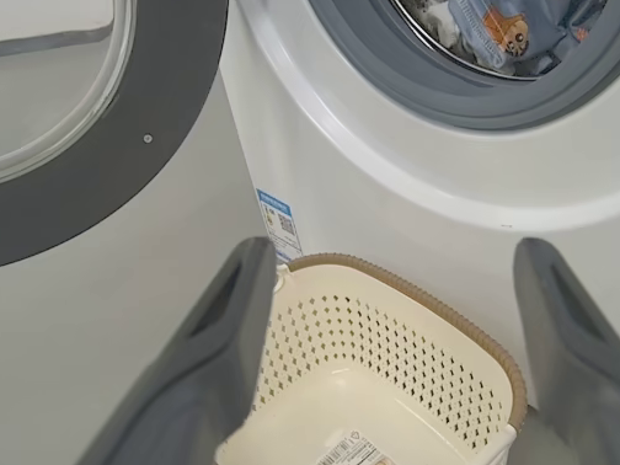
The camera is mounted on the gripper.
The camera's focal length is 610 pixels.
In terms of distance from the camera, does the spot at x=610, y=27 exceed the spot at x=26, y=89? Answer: no
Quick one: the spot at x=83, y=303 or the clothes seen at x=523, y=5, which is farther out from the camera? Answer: spot at x=83, y=303
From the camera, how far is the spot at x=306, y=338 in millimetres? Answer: 631
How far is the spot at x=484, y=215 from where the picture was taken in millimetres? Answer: 462
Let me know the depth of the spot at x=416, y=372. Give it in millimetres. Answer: 582
